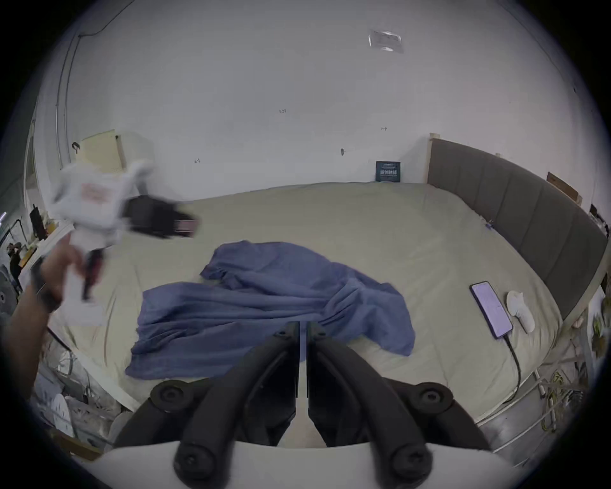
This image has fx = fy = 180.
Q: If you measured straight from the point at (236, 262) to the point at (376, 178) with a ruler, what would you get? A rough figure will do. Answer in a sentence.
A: The direct distance between the point at (236, 262) and the point at (376, 178) works out to 102cm.
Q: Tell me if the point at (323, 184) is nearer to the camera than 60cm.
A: No
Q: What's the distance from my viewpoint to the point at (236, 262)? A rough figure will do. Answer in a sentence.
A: The photo places the point at (236, 262) at a depth of 49cm.
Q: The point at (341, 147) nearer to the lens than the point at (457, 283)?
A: No
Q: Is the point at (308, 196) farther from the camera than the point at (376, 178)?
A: No
